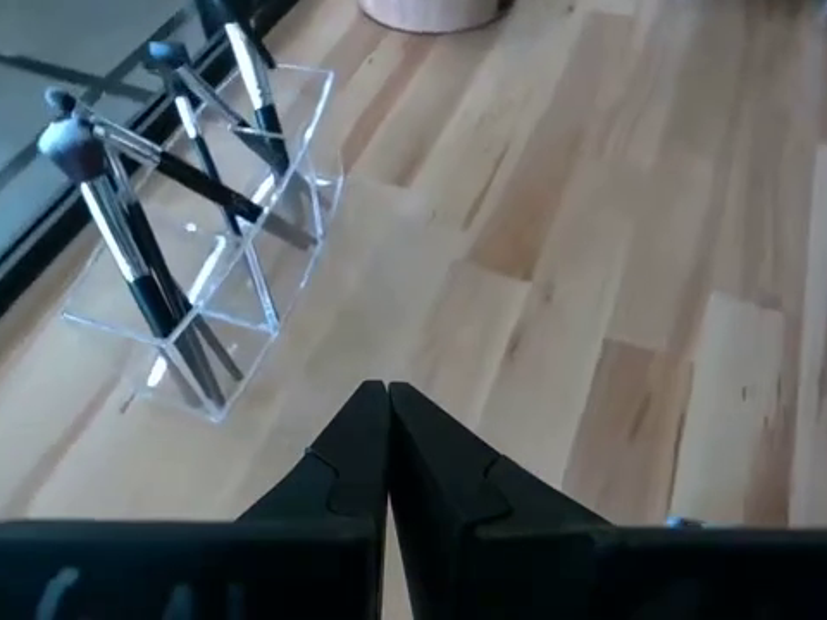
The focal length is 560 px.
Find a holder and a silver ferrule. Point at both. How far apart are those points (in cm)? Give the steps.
Holder: at (242, 274), depth ≈ 32.8 cm
Silver ferrule: at (107, 209), depth ≈ 23.5 cm
Gap in the image plane ≈ 4.5 cm
Depth gap = 32.8 - 23.5 = 9.3 cm
Total distance = √(gap in the image plane² + depth gap²) = √(4.5² + 9.3²) = 10.3 cm
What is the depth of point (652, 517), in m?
0.236
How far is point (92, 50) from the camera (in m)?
2.112
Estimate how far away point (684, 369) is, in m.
0.272
